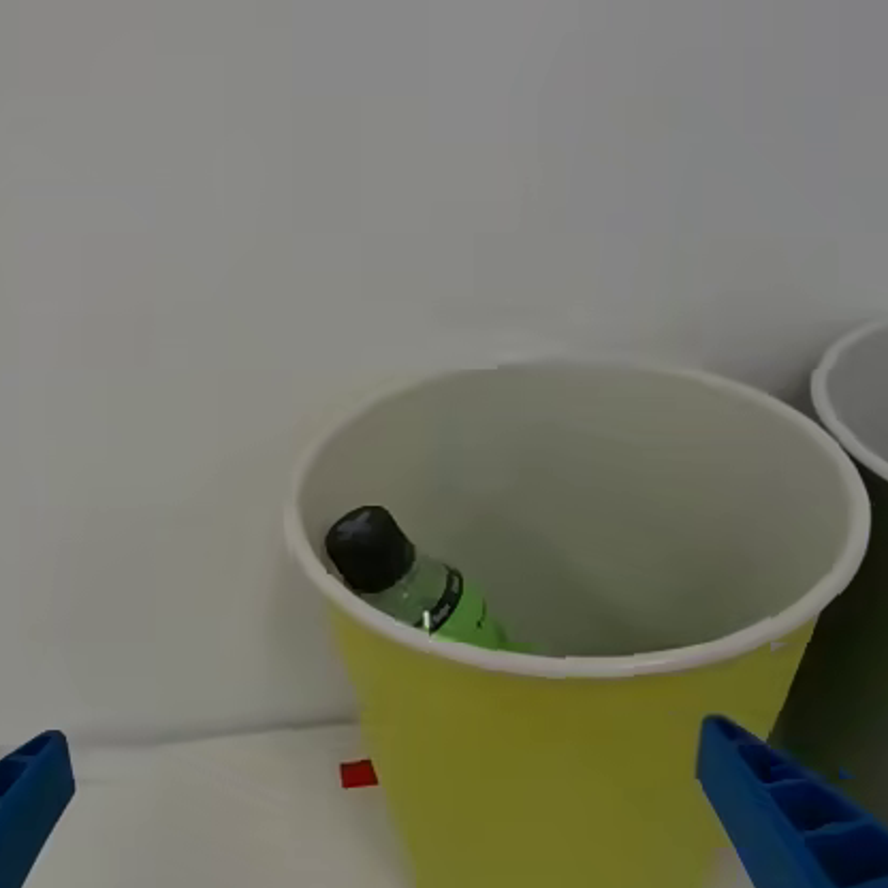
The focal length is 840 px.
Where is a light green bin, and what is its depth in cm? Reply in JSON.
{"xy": [566, 827], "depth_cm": 30.2}
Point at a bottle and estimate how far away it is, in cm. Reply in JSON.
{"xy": [419, 581], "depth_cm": 32.5}
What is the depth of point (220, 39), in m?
0.328
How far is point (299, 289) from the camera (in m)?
0.376
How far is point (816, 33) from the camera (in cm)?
33.7
